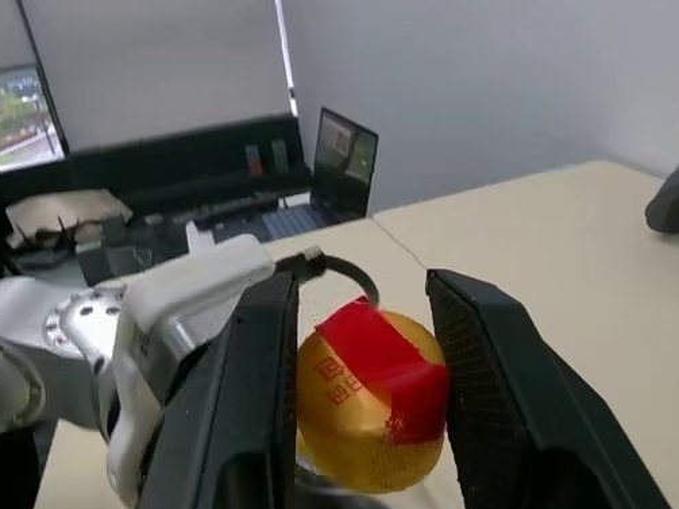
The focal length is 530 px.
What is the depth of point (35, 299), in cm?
25.1
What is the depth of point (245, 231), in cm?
106.0
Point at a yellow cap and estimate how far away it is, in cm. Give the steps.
Pixel: (369, 393)
Edge pixels: (372, 305), (372, 493)
Size in pixels = 493 − 305 = 188 px
Actual size ≈ 3.1 cm
Depth = focal length × actual size / size in pixels = 530 × 3.1 / 188 = 8.7 cm
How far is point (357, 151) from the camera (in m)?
0.94
